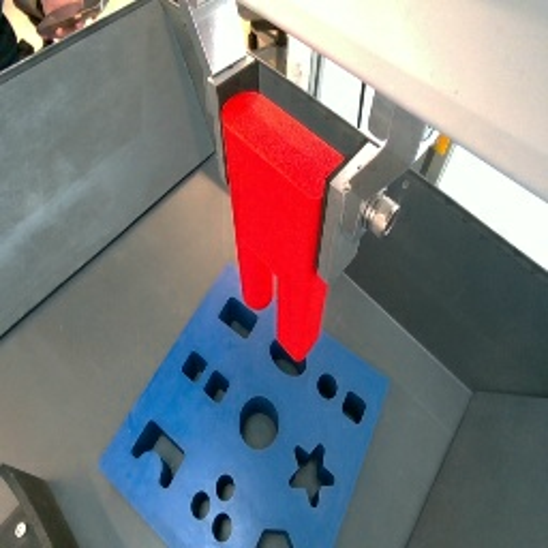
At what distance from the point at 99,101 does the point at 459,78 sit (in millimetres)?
552

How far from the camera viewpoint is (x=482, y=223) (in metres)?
0.353

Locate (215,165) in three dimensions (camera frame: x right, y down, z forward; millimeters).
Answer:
(-93, -143, 589)

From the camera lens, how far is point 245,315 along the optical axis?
0.437m

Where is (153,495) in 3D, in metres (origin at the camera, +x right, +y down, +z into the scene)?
(-0.114, 0.165, 0.328)

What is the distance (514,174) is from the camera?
0.208 ft

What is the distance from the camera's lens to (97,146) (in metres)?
0.501

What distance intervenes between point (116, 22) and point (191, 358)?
408mm

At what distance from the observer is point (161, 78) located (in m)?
0.547

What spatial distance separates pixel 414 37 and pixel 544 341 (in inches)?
15.56

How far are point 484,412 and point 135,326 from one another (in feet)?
1.480

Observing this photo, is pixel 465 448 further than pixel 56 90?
No

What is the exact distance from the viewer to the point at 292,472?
13.37 inches

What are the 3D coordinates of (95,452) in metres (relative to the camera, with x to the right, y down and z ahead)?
(-0.204, 0.159, 0.391)

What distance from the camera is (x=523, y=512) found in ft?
1.017

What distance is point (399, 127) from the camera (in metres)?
0.090

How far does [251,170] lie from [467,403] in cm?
42.2

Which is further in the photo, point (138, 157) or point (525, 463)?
point (138, 157)

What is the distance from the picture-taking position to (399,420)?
411mm

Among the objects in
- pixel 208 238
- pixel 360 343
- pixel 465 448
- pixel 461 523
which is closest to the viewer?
pixel 461 523

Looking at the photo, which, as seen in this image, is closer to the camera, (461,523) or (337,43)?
(337,43)

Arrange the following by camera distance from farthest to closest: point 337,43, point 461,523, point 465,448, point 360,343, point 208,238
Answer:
point 208,238 > point 360,343 > point 465,448 > point 461,523 > point 337,43

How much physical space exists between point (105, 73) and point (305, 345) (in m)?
0.490
